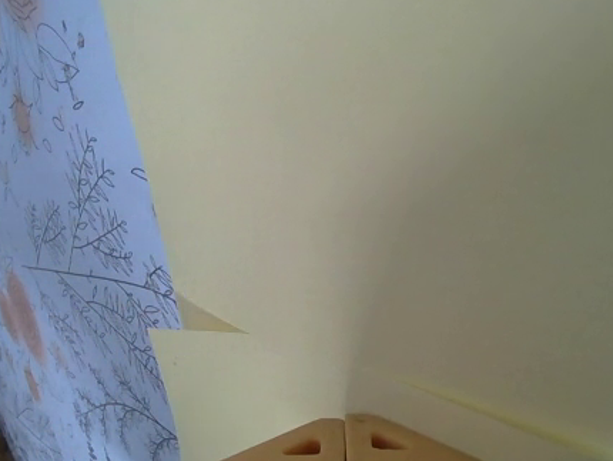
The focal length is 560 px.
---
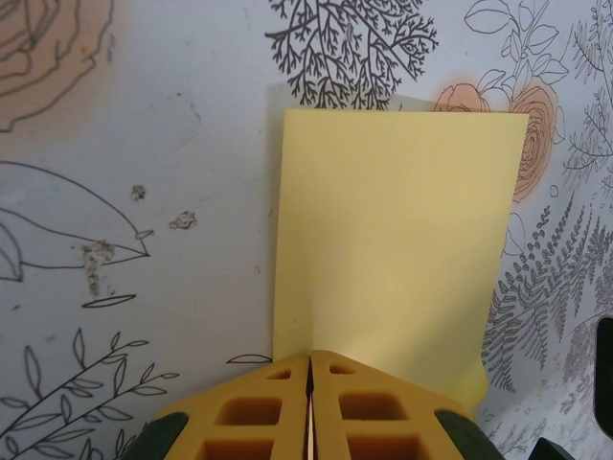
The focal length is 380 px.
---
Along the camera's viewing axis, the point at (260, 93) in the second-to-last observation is 87 mm out.
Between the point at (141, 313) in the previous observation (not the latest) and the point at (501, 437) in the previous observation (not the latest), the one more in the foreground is the point at (501, 437) in the previous observation (not the latest).
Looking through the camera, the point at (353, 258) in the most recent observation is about 91 mm away.
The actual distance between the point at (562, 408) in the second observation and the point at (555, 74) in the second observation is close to 233 mm.
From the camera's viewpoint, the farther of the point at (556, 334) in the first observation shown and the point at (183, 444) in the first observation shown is the point at (183, 444) in the first observation shown.
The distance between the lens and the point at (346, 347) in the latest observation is 100 mm.
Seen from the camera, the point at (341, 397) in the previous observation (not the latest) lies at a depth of 93 mm.
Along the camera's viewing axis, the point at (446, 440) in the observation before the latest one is 77 mm out.
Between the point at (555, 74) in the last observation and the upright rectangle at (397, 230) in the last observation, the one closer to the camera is the upright rectangle at (397, 230) in the last observation.
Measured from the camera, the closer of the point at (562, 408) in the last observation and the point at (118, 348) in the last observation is the point at (118, 348) in the last observation.
